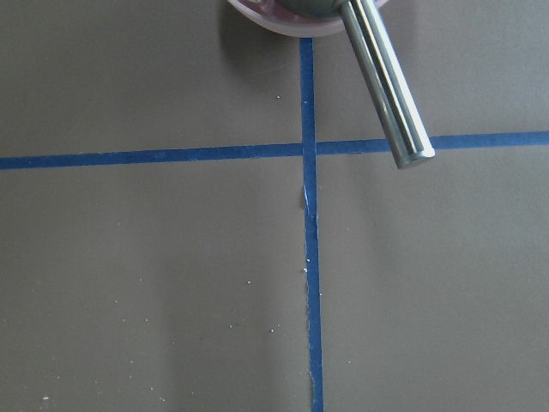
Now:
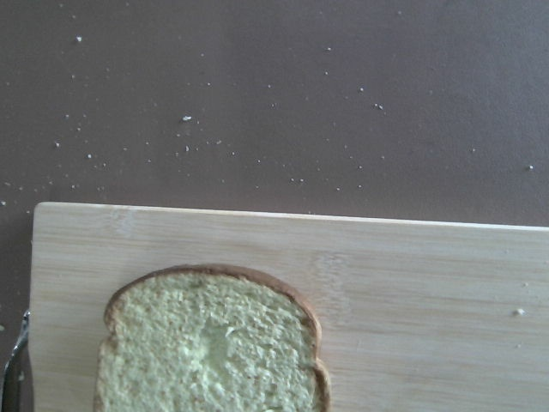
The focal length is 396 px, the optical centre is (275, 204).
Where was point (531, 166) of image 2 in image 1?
out of view
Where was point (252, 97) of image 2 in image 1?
[86, 387]
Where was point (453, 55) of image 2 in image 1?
[208, 370]
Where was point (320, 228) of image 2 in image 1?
out of view
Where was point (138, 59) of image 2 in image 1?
[13, 356]
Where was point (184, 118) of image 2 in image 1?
[44, 397]
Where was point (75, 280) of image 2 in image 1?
out of view
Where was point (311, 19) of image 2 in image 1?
[121, 340]
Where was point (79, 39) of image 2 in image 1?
out of view
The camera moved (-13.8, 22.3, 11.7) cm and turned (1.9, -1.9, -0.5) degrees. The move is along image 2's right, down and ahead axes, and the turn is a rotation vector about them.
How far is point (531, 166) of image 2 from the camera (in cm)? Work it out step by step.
Same point in image 1: out of view, so can't triangulate
Estimated depth: about 20.1 cm
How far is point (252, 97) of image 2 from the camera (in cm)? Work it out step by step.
Same point in image 1: (86, 387)
Lens distortion: small
Without the rotation = (86, 387) rotated by (-1.9, 1.9, 0.5) degrees = (97, 399)
Shift in y = 399 - 97 = 302 px
Pixels from centre = 399 - 204 = 195 px
Depth = (focal length * move down - pixels from centre * move ahead) / shift = (396 * 22.3 - 195 * 11.7) / 302 = (8830.8 - 2281.5) / 302 = 6549.3 / 302 = 21.7 cm
